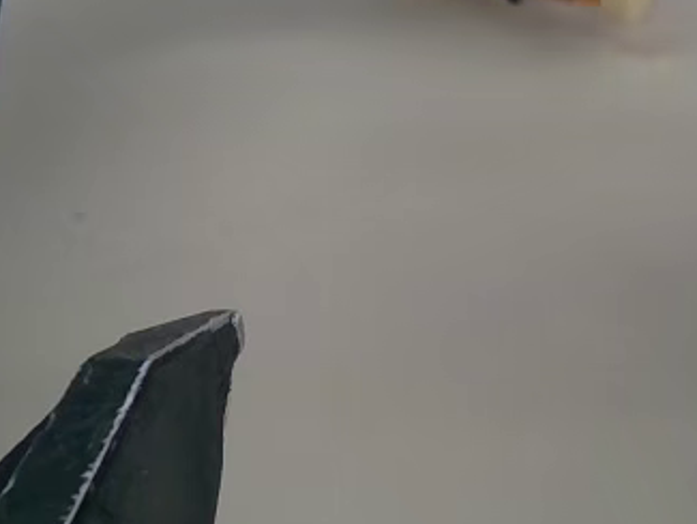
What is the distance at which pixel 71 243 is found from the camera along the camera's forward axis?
28.9 centimetres

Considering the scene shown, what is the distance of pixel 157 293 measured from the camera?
274 millimetres

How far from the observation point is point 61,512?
62mm

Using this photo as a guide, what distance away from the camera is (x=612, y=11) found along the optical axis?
331 millimetres

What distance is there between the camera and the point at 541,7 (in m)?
0.347

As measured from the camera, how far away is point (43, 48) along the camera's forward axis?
1.152 feet

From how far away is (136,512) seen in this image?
0.071 meters

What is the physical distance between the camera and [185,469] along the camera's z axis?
0.083 metres
